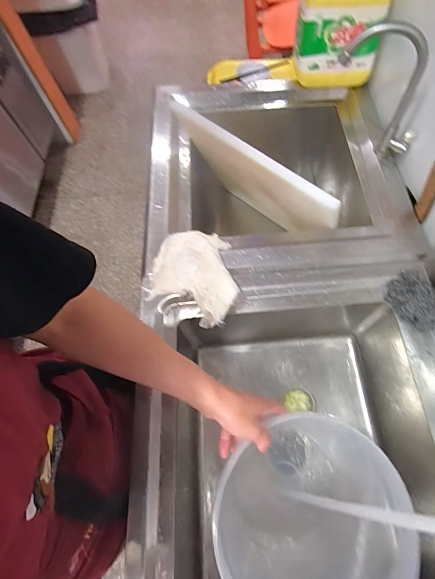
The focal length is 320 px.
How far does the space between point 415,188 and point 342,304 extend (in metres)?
0.353

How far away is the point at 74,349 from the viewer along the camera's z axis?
37.0cm

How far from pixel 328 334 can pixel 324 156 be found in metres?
0.635

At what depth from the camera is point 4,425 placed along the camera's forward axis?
20.8 centimetres

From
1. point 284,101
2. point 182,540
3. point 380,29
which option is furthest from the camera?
point 284,101

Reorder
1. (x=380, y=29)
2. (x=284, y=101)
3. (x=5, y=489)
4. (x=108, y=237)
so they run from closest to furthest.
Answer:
(x=5, y=489)
(x=380, y=29)
(x=284, y=101)
(x=108, y=237)

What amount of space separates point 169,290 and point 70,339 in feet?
0.889

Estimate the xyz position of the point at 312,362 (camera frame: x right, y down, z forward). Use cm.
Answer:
(24.2, 18.1, 78.5)

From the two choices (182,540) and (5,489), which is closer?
(5,489)

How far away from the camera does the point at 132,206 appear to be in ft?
5.558

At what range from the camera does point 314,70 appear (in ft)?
2.532

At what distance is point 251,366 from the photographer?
79.1cm

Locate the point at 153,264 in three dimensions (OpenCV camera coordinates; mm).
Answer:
(-120, -50, 633)

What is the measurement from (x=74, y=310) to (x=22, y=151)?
1.349m

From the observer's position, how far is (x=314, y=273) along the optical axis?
2.008 ft

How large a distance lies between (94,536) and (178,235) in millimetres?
498

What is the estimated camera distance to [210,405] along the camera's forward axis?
0.403 metres

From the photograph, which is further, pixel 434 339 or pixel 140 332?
pixel 434 339

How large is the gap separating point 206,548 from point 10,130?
5.200 feet

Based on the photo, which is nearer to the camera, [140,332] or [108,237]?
[140,332]

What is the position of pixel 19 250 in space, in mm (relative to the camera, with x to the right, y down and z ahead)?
(-144, -30, 249)

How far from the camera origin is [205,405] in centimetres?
40.4

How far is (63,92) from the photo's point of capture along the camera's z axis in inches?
79.17
